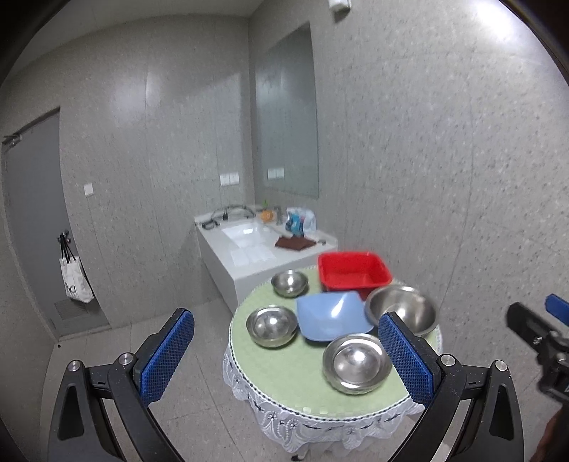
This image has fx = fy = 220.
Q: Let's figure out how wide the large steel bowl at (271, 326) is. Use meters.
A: Close to 0.119 m.
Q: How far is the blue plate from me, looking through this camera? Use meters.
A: It's about 0.536 m away.
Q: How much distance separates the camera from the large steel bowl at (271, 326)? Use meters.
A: The large steel bowl at (271, 326) sits about 0.513 m away.
